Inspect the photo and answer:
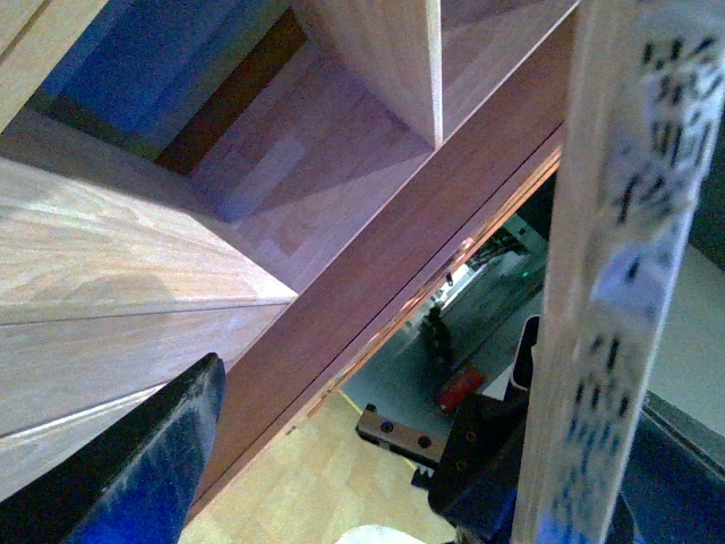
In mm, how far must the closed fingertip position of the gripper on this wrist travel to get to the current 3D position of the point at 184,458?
47

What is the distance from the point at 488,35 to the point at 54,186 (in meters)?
0.644

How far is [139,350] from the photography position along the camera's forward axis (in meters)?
0.416

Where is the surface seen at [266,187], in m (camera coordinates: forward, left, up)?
(0.773, 0.163, 0.155)

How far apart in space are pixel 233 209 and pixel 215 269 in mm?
262

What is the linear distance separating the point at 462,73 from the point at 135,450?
765 millimetres

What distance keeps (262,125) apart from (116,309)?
0.544 metres

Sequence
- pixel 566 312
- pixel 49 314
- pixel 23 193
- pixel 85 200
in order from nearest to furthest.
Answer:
pixel 566 312, pixel 49 314, pixel 23 193, pixel 85 200

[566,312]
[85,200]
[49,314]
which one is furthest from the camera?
[85,200]

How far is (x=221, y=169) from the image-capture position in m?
0.797

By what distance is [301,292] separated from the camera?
2.441 feet

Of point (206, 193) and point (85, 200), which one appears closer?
point (85, 200)

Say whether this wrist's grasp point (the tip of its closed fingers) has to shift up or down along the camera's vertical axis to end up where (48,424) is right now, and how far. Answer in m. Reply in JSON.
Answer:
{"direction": "down", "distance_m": 0.105}

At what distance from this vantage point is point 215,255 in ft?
1.947

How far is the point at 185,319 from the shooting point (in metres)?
0.442

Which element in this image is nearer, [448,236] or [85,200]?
[85,200]

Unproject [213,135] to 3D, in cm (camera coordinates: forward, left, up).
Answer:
(80.5, 26.5, 25.6)

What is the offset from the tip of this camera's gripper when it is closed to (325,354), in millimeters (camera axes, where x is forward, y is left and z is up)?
(710, 74, -114)

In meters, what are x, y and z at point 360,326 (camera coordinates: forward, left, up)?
(0.805, 0.002, -0.086)

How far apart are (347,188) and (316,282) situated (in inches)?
6.99

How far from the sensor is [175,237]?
1.717ft

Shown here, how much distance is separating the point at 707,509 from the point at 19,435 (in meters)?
0.458

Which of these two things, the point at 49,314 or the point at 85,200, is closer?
the point at 49,314

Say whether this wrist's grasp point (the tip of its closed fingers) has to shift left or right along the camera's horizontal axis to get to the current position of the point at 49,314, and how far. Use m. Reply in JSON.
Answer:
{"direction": "left", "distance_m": 0.204}

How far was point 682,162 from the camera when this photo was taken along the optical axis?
1.82 inches

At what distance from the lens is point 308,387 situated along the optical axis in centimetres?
81.7

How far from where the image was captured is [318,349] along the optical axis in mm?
811
